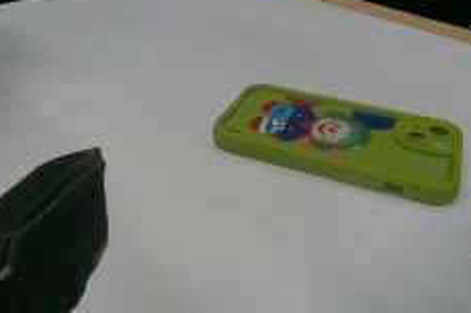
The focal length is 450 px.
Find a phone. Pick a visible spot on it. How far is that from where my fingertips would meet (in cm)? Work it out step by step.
Where the fingertips would meet: pixel (282, 174), depth ≈ 11.2 cm
Phone: pixel (383, 150), depth ≈ 27.1 cm
Forward = object depth - fingertip depth = 27.1 - 11.2 = 15.9 cm
Right of the fingertips ≈ 7.5 cm
Down from the fingertips ≈ -0.5 cm
Distance = sqrt(forward^2 + right^2 + down^2) = sqrt(15.9^2 + 7.5^2 + (-0.5)^2) = 17.6 cm
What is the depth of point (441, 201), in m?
0.245
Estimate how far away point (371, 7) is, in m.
0.567
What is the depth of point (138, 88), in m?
0.354
